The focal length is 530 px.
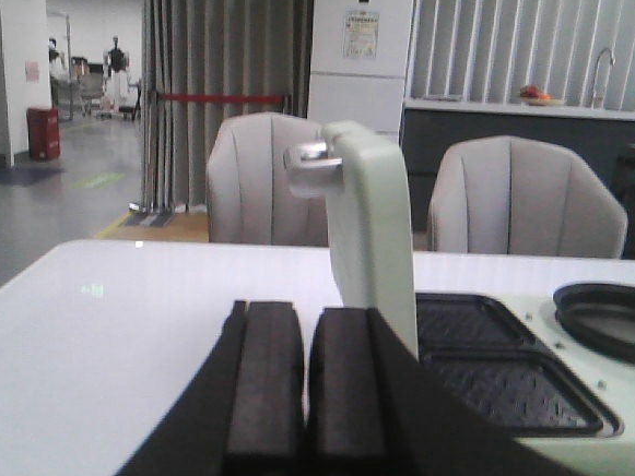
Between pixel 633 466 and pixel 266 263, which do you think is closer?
pixel 633 466

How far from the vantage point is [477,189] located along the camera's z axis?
1.40m

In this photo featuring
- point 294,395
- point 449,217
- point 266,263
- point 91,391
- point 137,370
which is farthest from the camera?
point 449,217

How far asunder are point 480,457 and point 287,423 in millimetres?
27

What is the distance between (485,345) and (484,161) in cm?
101.5

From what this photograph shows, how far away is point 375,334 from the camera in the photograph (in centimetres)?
10.0

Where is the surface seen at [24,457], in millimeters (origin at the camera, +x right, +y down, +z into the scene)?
(-214, 161, 399)

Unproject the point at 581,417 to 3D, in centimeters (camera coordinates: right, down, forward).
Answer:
(18.8, 12.8, 39.3)

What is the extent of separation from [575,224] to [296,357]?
1.42m

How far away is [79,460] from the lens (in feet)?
1.31

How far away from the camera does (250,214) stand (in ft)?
5.72

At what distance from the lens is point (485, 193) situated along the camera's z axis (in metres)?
1.41

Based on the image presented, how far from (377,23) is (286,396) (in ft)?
10.97

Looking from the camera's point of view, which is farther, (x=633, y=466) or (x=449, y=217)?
(x=449, y=217)

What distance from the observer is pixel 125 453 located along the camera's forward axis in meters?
0.41

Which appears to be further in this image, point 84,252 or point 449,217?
point 449,217

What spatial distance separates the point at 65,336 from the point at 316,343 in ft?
1.81

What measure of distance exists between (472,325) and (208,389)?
488 millimetres

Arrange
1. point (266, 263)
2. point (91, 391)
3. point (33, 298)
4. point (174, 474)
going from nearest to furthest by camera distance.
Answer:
point (174, 474), point (91, 391), point (33, 298), point (266, 263)

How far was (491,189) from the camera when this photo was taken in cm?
141.0

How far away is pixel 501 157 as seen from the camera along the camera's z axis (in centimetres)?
142.8

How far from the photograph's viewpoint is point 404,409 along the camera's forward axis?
0.08 meters

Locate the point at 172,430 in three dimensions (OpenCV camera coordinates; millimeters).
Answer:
(-19, 26, 73)
